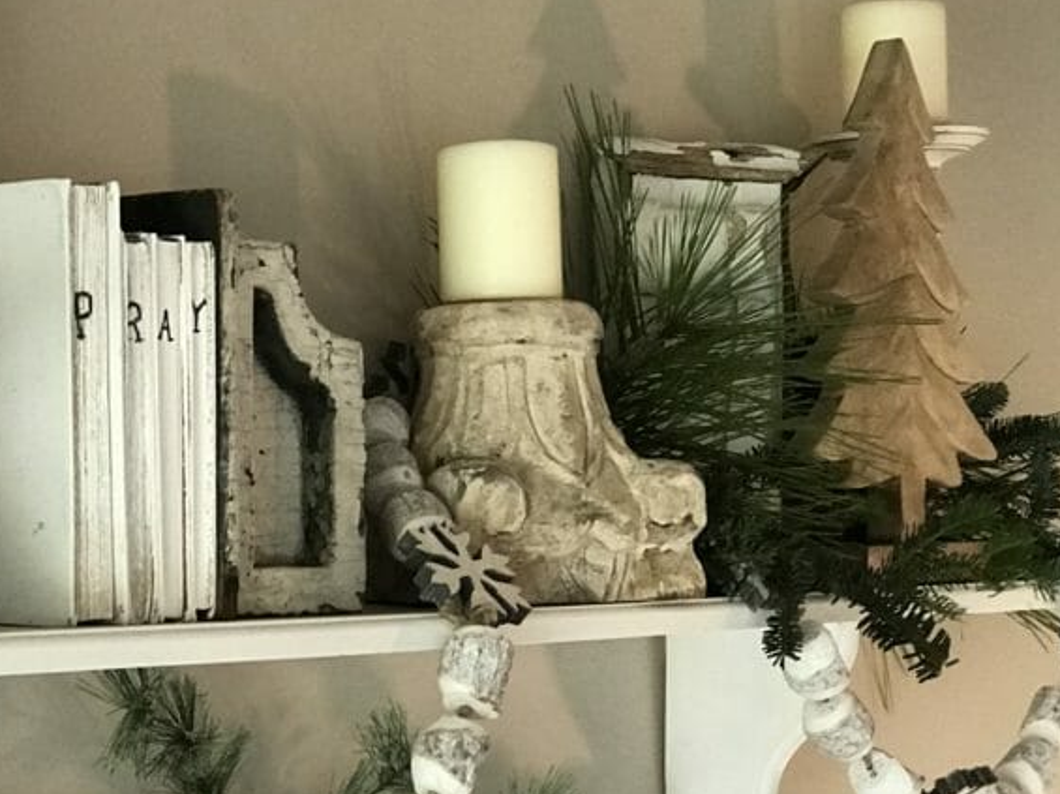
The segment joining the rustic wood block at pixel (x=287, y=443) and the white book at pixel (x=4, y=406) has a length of 0.6 feet.
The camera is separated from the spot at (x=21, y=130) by 5.9 feet.
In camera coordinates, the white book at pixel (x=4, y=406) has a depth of 5.3 feet.
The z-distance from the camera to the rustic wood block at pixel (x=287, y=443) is 5.7 feet.
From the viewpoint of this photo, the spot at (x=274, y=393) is 5.7 feet away.
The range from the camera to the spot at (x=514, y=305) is 6.0 feet.
